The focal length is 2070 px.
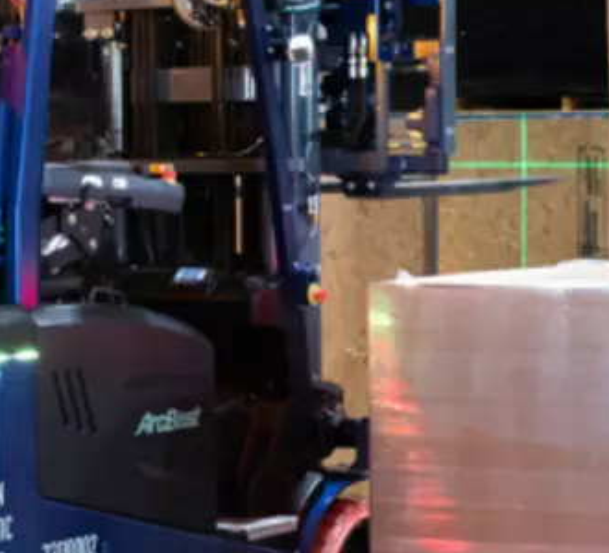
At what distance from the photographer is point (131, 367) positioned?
554 cm

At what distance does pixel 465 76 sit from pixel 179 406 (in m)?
3.85

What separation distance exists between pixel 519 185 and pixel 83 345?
2.03 meters

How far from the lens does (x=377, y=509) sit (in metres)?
5.63

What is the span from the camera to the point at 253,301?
6303 millimetres

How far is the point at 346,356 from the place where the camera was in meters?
8.74

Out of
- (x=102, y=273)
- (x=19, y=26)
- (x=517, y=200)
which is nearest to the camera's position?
(x=19, y=26)

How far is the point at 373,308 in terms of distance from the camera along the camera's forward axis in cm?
565

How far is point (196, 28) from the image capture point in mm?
6481

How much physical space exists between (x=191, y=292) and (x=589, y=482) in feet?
5.08

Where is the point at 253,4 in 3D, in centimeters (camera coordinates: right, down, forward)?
(-15, -79, 599)

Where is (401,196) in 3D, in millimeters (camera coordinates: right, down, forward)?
(314, -261, 6767)

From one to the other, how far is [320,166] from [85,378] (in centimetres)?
152

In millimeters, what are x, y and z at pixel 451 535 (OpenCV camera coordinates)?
(387, 687, 5497)

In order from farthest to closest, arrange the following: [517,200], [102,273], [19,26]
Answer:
[517,200] → [102,273] → [19,26]

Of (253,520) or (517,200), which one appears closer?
(253,520)

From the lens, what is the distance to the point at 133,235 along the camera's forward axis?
665cm

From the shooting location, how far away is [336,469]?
6.64 metres

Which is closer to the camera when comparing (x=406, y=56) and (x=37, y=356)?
(x=37, y=356)

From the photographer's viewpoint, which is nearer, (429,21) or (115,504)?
(115,504)

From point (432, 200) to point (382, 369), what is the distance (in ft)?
9.15

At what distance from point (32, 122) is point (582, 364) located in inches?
60.0

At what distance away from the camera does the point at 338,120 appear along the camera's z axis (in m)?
6.76
